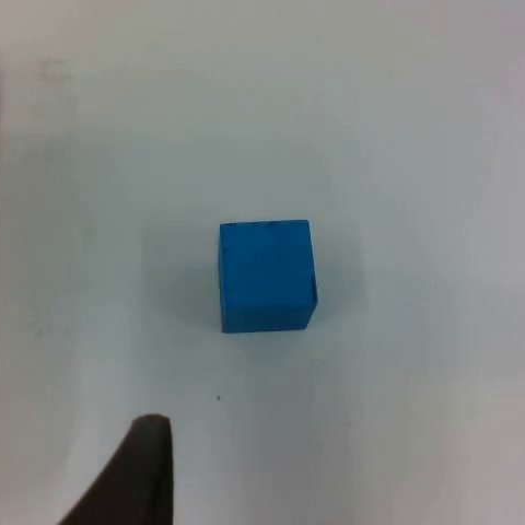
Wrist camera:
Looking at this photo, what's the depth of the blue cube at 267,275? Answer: The camera is 35.0 centimeters from the blue cube at 267,275.
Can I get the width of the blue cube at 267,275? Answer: Probably around 5.1 centimeters.
